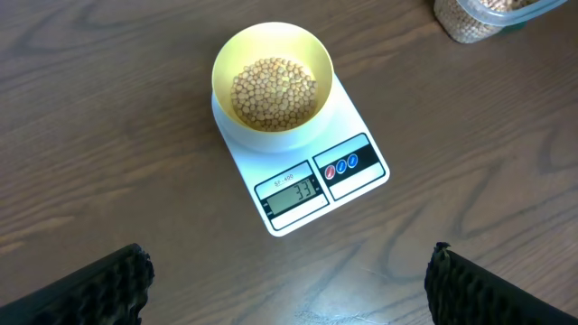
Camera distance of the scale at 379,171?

0.331 m.

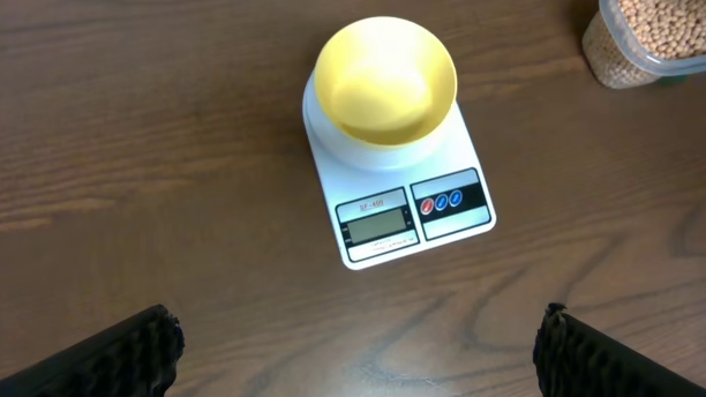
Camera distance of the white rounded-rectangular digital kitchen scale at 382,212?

0.349 m.

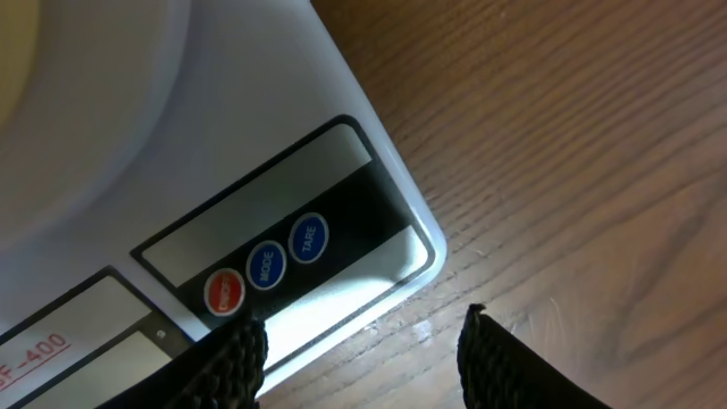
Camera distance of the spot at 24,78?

0.069 m.

